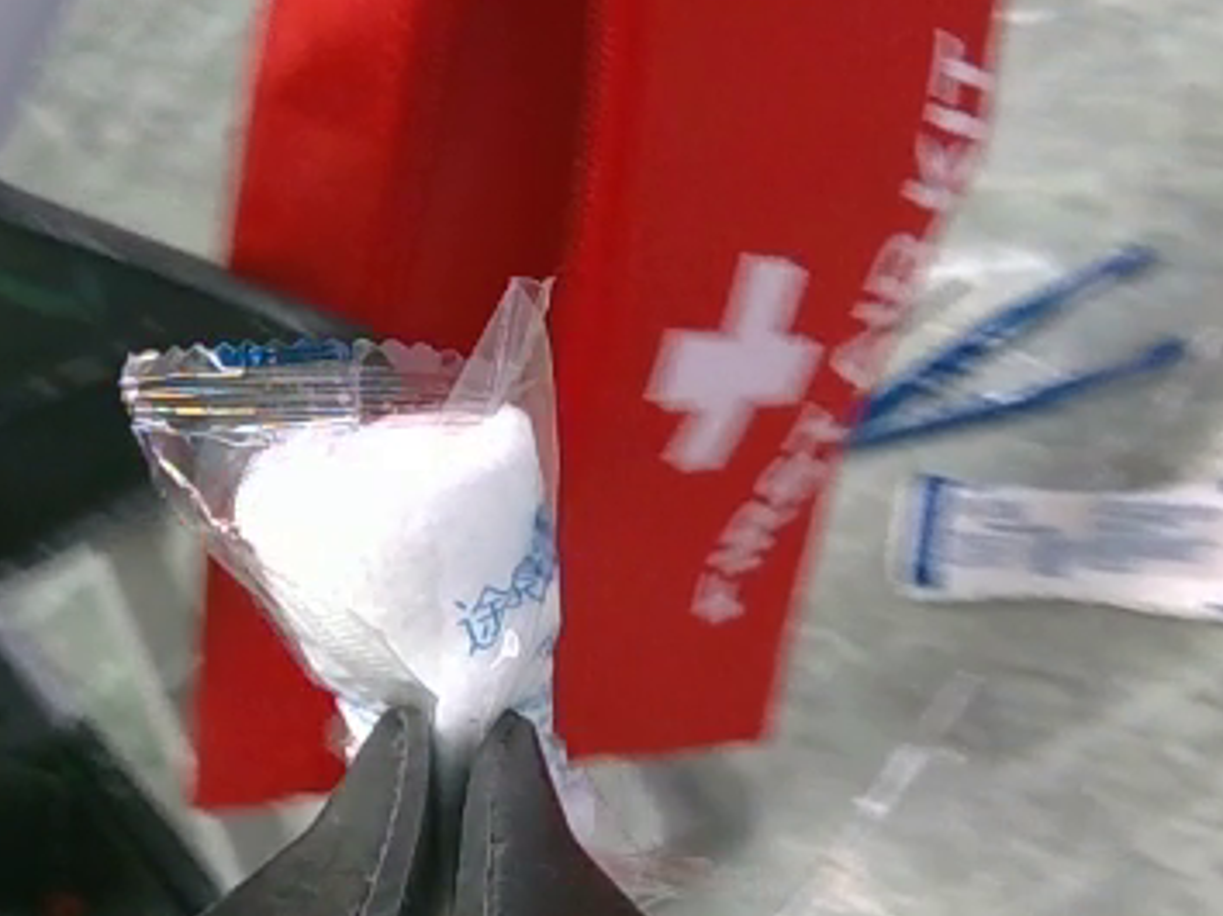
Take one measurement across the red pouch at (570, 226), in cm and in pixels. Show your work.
Actual size: about 11.2 cm
Edges: (245, 151), (901, 304)
Size in pixels = sqrt((901 - 245)^2 + (304 - 151)^2) = 674 px
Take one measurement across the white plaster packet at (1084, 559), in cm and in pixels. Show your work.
Actual size: about 2.7 cm
Edges: (1083, 603), (1086, 492)
Size in pixels = sqrt((1086 - 1083)^2 + (603 - 492)^2) = 111 px
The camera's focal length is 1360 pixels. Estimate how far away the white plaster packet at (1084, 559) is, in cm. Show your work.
Distance = focal length * actual size / size in pixels = 1360 * 2.7 / 111 = 33.1 cm
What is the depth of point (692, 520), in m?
0.237
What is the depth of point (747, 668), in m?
0.280
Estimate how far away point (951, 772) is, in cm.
34.5
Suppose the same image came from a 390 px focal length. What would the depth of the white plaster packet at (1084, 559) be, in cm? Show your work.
Distance = focal length * actual size / size in pixels = 390 * 2.7 / 111 = 9.5 cm
